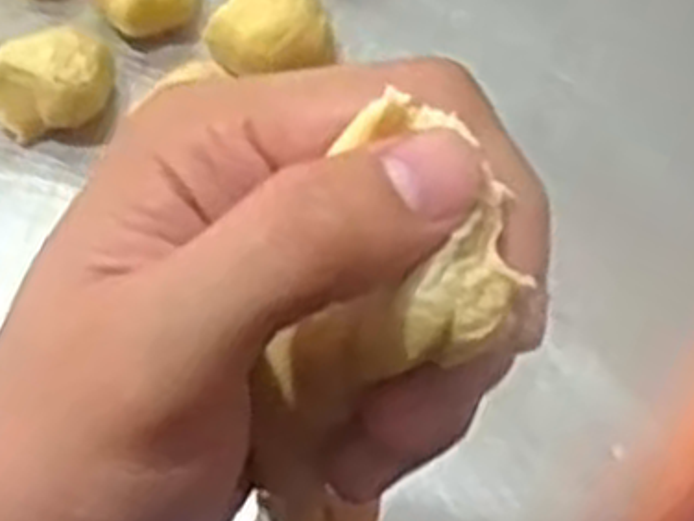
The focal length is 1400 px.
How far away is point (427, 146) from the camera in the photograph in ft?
0.743

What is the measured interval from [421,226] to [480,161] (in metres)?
0.017

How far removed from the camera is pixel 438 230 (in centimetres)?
22.3

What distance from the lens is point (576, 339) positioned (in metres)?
0.425

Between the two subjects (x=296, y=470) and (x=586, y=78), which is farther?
(x=586, y=78)

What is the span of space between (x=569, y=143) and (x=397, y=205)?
0.258 metres

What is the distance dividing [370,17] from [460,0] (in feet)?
0.113

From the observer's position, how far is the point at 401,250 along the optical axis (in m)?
0.220

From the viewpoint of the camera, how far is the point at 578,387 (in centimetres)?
41.6

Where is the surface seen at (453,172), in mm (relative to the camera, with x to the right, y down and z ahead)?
(17, -14, 226)

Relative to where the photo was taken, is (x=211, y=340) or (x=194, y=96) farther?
(x=194, y=96)

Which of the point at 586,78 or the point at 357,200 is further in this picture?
the point at 586,78

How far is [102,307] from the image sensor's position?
221mm

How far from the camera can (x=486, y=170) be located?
23.1cm

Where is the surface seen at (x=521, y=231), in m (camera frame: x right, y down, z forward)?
(0.028, -0.005, 0.235)

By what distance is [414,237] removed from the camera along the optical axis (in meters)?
0.221

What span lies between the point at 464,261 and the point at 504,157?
2.2 centimetres

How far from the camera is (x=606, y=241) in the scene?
0.449 m

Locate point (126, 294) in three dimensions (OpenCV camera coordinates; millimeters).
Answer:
(-35, 5, 219)

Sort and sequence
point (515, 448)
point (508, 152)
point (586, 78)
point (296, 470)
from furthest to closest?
point (586, 78) → point (515, 448) → point (296, 470) → point (508, 152)

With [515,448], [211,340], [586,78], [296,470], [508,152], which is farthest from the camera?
[586,78]
